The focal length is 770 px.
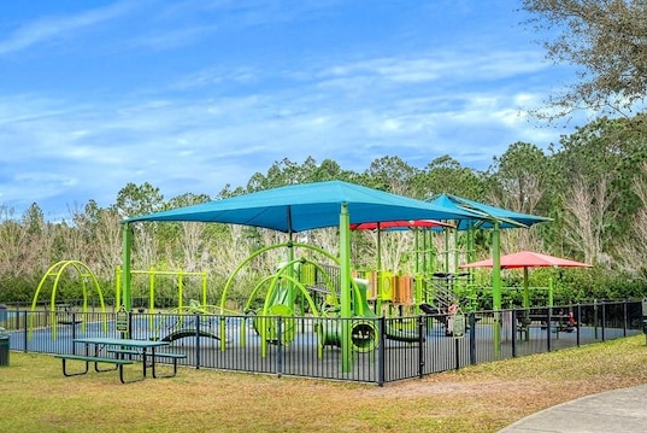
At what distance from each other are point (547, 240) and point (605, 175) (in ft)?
19.8

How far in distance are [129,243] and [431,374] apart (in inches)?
332

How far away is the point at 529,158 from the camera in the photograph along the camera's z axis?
58363 mm

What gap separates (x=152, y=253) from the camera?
49079 mm

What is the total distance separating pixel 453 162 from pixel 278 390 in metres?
56.0

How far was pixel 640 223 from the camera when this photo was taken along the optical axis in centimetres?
3885

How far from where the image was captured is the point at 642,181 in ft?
133

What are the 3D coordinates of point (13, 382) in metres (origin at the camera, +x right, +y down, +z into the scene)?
(-5.44, 2.92, 13.42)

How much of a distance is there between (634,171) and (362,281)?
28.9m

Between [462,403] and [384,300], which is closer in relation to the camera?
[462,403]

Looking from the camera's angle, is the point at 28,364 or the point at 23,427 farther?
the point at 28,364

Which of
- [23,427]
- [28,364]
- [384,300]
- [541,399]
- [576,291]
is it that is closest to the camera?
[23,427]

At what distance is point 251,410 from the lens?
10.6 meters

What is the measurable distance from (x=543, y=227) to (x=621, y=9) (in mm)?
35986

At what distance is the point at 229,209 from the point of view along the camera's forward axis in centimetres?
1651

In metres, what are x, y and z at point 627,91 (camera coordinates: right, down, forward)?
(5.69, -2.35, 14.40)

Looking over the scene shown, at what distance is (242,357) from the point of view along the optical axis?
16.2 m

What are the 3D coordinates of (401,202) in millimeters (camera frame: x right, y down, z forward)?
(1665, -307, 16305)

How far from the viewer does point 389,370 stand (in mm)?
13470

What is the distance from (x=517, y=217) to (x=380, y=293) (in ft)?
21.4

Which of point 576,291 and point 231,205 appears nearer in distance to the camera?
point 231,205

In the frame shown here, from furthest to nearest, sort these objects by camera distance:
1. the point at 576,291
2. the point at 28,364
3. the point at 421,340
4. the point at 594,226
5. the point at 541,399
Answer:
the point at 594,226 → the point at 576,291 → the point at 28,364 → the point at 421,340 → the point at 541,399

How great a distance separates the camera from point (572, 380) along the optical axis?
43.9ft
